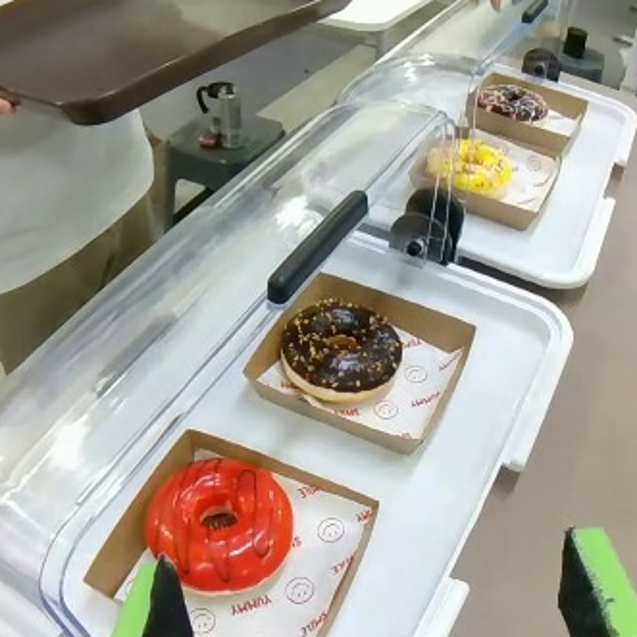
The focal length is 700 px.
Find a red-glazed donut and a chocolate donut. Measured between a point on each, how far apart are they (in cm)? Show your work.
Red-glazed donut: pixel (220, 520), depth ≈ 42.6 cm
Chocolate donut: pixel (339, 347), depth ≈ 52.3 cm
Gap across the image ≈ 13.4 cm
Depth gap = 52.3 - 42.6 = 9.7 cm
Total distance = √(gap across the image² + depth gap²) = √(13.4² + 9.7²) = 16.5 cm
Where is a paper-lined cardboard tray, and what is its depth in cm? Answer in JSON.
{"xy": [399, 418], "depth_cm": 51.3}
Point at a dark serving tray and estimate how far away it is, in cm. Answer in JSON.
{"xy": [101, 43], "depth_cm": 54.1}
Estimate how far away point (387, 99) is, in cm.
48.3
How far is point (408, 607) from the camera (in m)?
0.415
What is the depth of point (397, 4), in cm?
119.4
